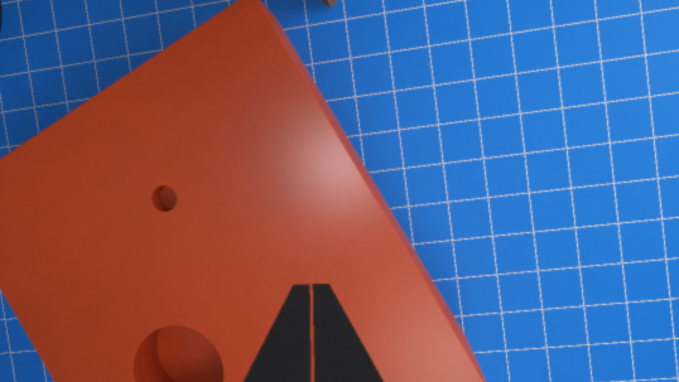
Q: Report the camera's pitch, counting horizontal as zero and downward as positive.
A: 82 deg
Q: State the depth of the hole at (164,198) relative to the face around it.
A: 0.8 centimeters
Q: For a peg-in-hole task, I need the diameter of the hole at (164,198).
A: 1.0 centimeters
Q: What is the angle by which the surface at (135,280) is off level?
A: 0 deg
